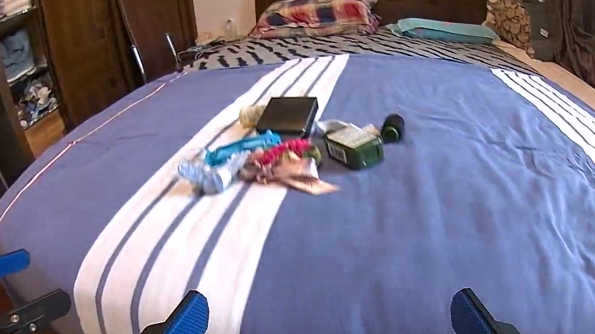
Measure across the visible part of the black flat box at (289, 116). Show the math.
True size ≈ 7.6 cm
Endpoints: (259, 118), (315, 116)
Apparent size = √((315 − 259)² + (118 − 116)²) = 56 px
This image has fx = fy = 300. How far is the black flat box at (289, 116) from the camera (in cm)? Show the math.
Depth = focal length × true size / apparent size = 300 × 7.6 / 56 = 40.7 cm
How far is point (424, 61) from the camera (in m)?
0.774
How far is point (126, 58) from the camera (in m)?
1.304
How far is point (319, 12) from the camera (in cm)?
133.1
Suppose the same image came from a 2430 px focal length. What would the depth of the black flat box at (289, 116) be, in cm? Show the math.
Depth = focal length × true size / apparent size = 2430 × 7.6 / 56 = 329.8 cm
